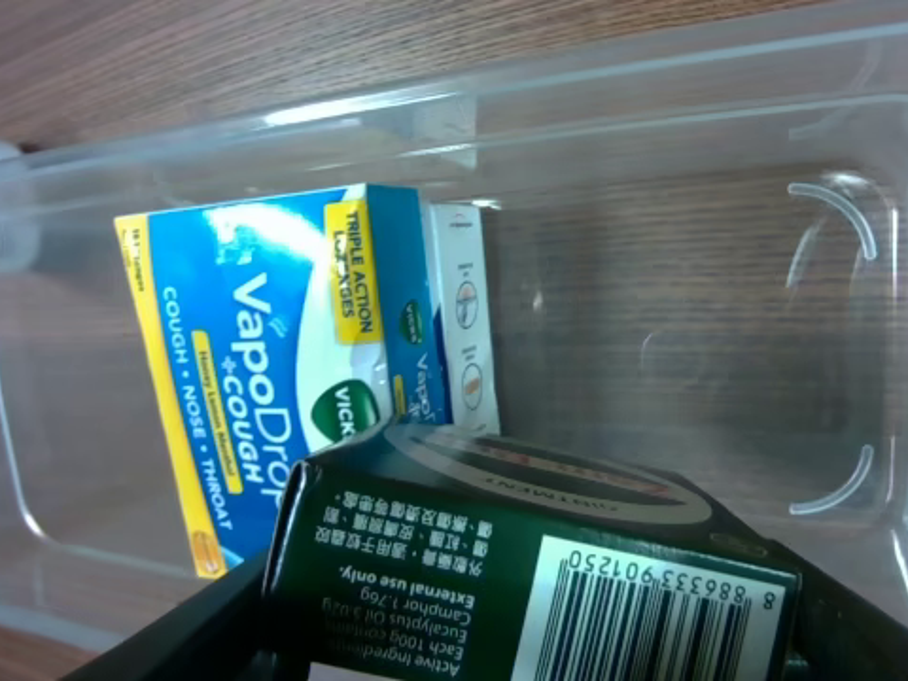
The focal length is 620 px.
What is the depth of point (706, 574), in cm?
7.4
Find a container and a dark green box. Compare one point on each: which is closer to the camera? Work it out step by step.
Container: at (808, 197), depth ≈ 17.9 cm
Dark green box: at (485, 557), depth ≈ 7.6 cm
Depths: 7.6 < 17.9
Closer: dark green box
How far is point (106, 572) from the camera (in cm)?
32.3
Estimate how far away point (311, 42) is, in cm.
23.3
